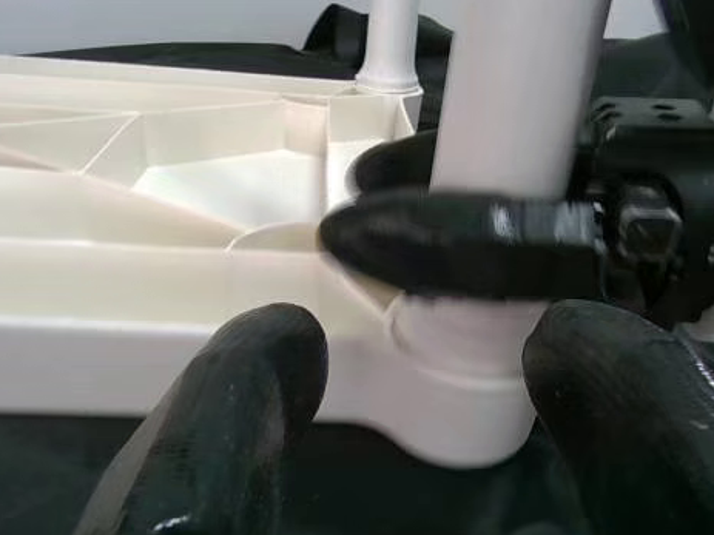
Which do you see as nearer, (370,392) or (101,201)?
(370,392)

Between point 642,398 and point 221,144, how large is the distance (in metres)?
0.34

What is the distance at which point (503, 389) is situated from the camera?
7.25 inches

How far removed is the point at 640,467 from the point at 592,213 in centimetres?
9.4

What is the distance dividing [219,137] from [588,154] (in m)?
0.27

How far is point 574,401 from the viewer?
8.2cm

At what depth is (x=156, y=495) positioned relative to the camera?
57 mm

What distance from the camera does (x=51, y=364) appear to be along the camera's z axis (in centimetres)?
19.5

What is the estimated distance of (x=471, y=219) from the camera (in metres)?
0.15

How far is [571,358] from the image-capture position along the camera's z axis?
0.276 feet

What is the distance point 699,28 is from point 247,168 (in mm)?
270

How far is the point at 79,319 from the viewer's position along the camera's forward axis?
0.20m

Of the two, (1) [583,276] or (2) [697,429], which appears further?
(1) [583,276]

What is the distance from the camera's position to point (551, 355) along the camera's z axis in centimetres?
9.0

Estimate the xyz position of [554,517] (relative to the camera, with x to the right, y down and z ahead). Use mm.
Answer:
(62, 78, 189)

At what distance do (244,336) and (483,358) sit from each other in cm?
10.8

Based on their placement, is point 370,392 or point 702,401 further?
point 370,392

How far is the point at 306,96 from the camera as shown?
0.42 meters

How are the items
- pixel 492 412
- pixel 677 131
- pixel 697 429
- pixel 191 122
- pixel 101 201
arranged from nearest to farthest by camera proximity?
1. pixel 697 429
2. pixel 677 131
3. pixel 492 412
4. pixel 101 201
5. pixel 191 122

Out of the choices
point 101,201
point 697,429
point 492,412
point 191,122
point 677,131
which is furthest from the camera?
point 191,122

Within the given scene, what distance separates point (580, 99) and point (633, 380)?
102 mm

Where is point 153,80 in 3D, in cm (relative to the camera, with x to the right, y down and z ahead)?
(-13.1, -12.0, 41.4)

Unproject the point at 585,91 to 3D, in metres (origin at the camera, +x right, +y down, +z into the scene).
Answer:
(0.056, -0.043, 0.153)
